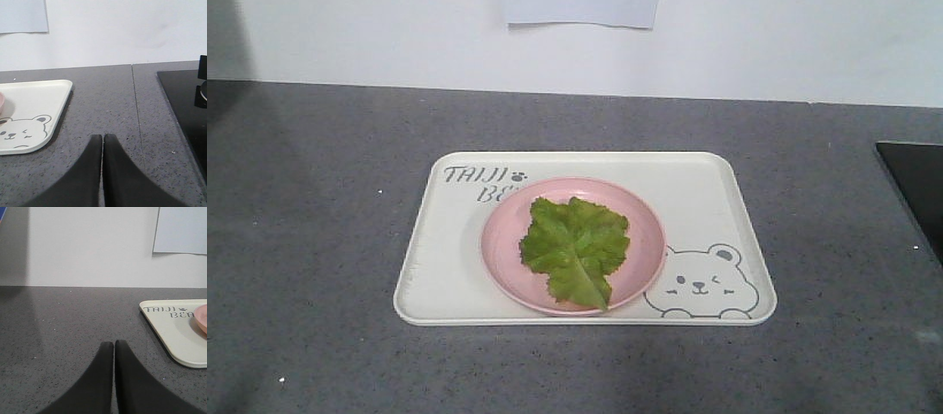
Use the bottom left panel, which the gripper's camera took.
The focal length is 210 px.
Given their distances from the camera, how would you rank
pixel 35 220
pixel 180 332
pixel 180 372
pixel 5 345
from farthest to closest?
1. pixel 35 220
2. pixel 180 332
3. pixel 5 345
4. pixel 180 372

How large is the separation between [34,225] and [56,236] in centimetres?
6.9

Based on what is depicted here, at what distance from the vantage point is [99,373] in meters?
0.083

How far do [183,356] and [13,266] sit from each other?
58.4 centimetres

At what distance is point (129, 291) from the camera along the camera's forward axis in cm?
66.9

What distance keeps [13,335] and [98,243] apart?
40.3cm

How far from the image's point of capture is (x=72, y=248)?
2.204ft

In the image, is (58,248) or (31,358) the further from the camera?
(58,248)

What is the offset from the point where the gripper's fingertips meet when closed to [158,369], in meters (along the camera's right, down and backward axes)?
(0.075, 0.061, -0.188)

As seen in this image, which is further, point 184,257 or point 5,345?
point 184,257

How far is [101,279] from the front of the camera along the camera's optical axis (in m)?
0.715

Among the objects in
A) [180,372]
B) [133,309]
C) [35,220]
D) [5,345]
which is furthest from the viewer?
[35,220]

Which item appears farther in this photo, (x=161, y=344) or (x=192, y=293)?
(x=192, y=293)

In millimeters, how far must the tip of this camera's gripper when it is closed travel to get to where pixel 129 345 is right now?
255

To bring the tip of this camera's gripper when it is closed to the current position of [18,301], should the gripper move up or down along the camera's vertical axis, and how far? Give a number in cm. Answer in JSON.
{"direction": "up", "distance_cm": 4.9}

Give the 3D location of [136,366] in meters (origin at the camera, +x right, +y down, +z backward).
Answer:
(0.013, 0.023, -0.088)

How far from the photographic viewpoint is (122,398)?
0.266 feet

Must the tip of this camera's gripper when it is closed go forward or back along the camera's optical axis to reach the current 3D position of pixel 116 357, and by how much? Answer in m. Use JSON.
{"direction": "back", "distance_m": 0.022}

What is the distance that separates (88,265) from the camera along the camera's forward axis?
69.5cm

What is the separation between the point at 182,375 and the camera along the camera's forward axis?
30.0 centimetres

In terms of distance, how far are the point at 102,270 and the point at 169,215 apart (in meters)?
0.266

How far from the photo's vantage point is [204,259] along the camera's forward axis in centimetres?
69.0

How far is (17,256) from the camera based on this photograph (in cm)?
67.8

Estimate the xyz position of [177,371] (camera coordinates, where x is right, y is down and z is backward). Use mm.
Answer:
(106, 87, -307)

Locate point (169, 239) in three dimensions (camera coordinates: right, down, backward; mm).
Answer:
(207, -225, -656)

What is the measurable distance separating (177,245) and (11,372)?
1.936 feet

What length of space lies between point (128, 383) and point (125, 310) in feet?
1.480
